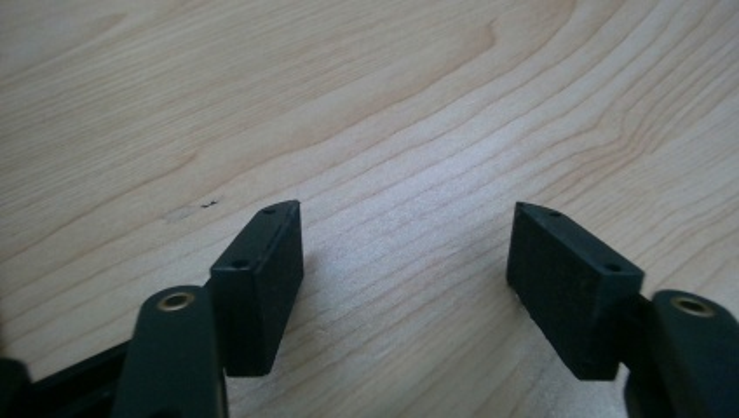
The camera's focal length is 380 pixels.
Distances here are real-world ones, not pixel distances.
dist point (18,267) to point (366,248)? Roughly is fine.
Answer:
Approx. 10 cm.
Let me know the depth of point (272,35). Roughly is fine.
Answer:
Approx. 16 cm.
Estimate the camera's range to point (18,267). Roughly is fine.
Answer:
Approx. 11 cm.
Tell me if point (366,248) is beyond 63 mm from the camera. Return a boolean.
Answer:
True
